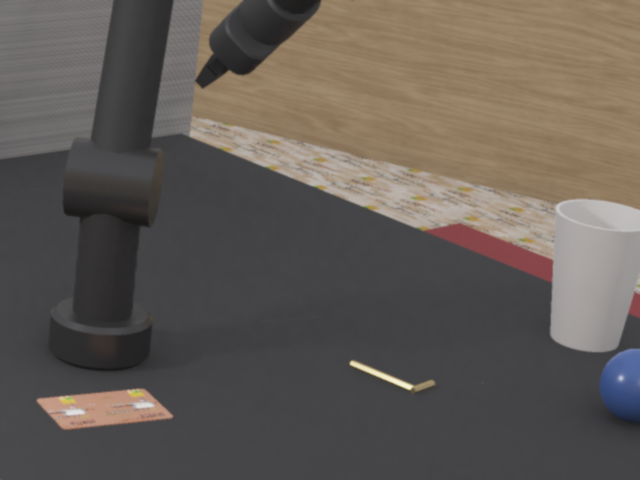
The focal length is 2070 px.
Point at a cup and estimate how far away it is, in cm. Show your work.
Position in the image: (593, 272)
Opposite edges: (593, 351), (599, 201)
Size in the image = √((599 − 593)² + (351 − 201)²) = 150 px
Physical size ≈ 13.0 cm
Depth = focal length × physical size ÷ size in the image = 2070 × 13.0 ÷ 150 = 179.4 cm
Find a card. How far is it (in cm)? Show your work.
Position in the image: (104, 409)
Opposite edges: (49, 414), (159, 403)
Size in the image = √((159 − 49)² + (414 − 403)²) = 111 px
Physical size ≈ 8.5 cm
Depth = focal length × physical size ÷ size in the image = 2070 × 8.5 ÷ 111 = 158.5 cm
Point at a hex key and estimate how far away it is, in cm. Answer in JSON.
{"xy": [392, 379], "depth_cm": 161.0}
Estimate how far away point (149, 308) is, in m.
1.71
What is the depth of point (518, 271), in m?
1.91
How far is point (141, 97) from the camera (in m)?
1.55
